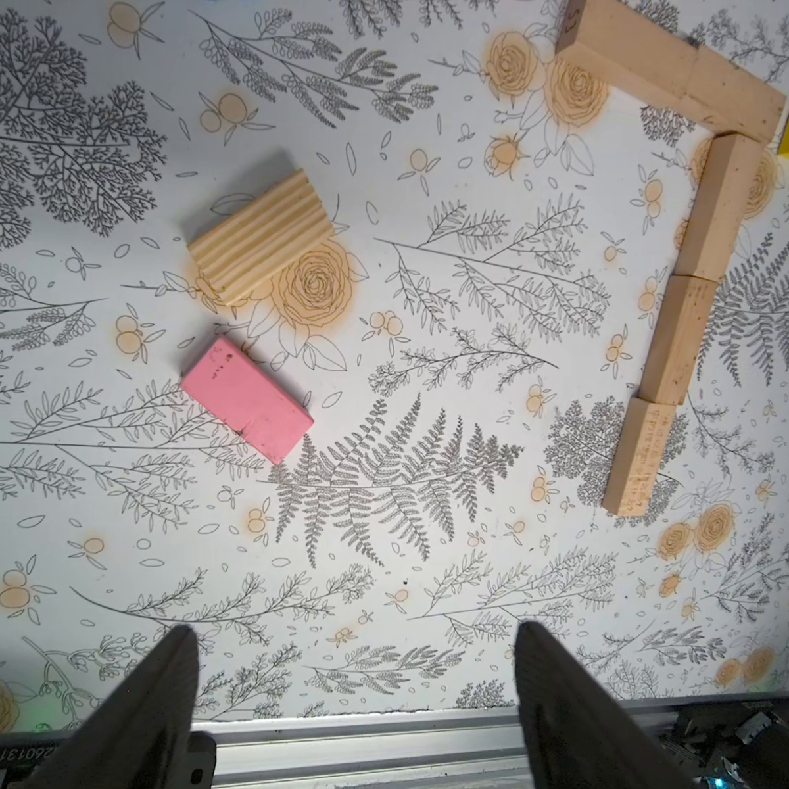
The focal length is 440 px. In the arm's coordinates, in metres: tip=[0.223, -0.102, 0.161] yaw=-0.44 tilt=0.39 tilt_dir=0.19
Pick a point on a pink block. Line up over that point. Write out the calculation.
Pink block: pixel (223, 382)
Where the gripper would land: (264, 436)
Gap right in the image ≈ -0.018 m
Gap up in the image ≈ 0.027 m
Image right, in the arm's axes = (cos(yaw), sin(yaw)) = (cos(-0.44), sin(-0.44)) = (0.905, -0.426)
Image up, in the arm's axes = (-sin(yaw), cos(yaw)) = (0.426, 0.905)
Move = gap right × image right + gap up × image up = -0.018 × (0.905, -0.426) + 0.027 × (0.426, 0.905) = (-0.005, 0.032) m
New position = tip + move = (0.223, -0.102) + (-0.005, 0.032) = (0.218, -0.070) m
Distance to move = √((-0.005)² + 0.032²) = 0.032 m
Lined up before moving (within 0.02 m)? 0.032 ≥ 0.02, so no
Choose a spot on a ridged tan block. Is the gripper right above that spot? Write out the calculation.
Ridged tan block: pixel (262, 239)
Where the gripper would land: (264, 436)
Gap right in the image ≈ 0.002 m
Gap up in the image ≈ 0.086 m
Image right, in the arm's axes = (cos(yaw), sin(yaw)) = (cos(-0.44), sin(-0.44)) = (0.905, -0.426)
Image up, in the arm's axes = (-sin(yaw), cos(yaw)) = (0.426, 0.905)
Move = gap right × image right + gap up × image up = 0.002 × (0.905, -0.426) + 0.086 × (0.426, 0.905) = (0.038, 0.077) m
New position = tip + move = (0.223, -0.102) + (0.038, 0.077) = (0.261, -0.025) m
Distance to move = √(0.038² + 0.077²) = 0.086 m
Lined up (within 0.02 m)? 0.086 ≥ 0.02, so no
